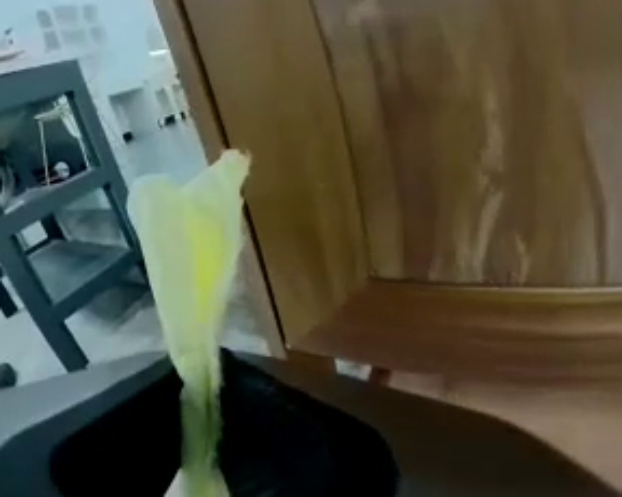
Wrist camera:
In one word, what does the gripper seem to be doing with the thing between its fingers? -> Holding
Give me the depth of pixel (411, 20). (Unit: mm) Answer in a sentence. -> It's 95 mm away.
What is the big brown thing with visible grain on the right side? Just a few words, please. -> A wooden panel or door
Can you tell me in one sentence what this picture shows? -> A dark gripper holds a pale yellow-green, leaf-like item beside a brown wooden panel, with a grey shelved frame in the background of a bright room.
Estimate the camera's range to pixel (184, 39). (Unit: mm) Answer in a sentence. -> I'd estimate 113 mm.
I'm trying to tell which is farther from the camera, pixel (331, 221) or pixel (333, 74). Answer in a sentence. -> Pixel (331, 221) is the farther one.
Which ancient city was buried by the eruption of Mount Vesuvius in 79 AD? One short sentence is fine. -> Pompeii was buried by the eruption.
Which of these is closer to the viewer: pixel (467, 197) or the spot seen at (191, 277)? Answer in a sentence. -> The closer one is the spot seen at (191, 277).
